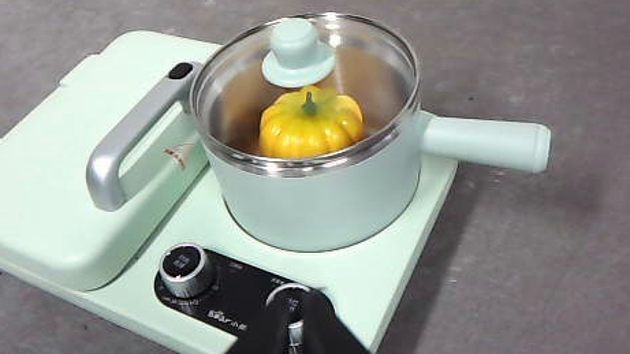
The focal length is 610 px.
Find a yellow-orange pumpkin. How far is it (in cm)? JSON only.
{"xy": [309, 122], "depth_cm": 45.5}
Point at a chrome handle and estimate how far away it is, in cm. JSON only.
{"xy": [126, 130], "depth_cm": 45.2}
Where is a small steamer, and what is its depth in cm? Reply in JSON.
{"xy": [323, 189], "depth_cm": 38.7}
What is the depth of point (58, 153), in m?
0.500
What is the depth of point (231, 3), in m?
0.800
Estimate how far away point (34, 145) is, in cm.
51.3
